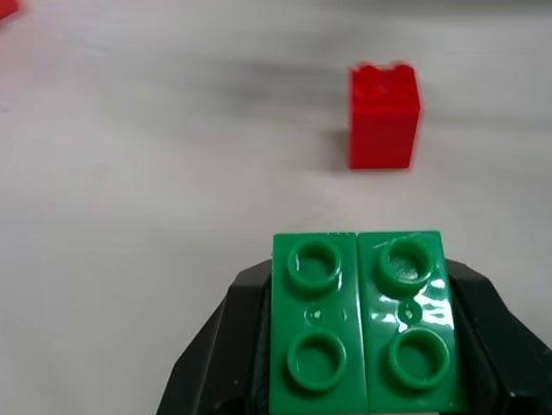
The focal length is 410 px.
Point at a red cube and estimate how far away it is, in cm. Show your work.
Position in the image: (386, 97)
Endpoints: (386, 67), (386, 169)
Apparent size = 169 − 67 = 102 px
Real size ≈ 4.6 cm
Depth = focal length × real size ÷ apparent size = 410 × 4.6 ÷ 102 = 18.5 cm
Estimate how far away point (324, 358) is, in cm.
7.0
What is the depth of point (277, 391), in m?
0.068
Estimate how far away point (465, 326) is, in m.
0.070
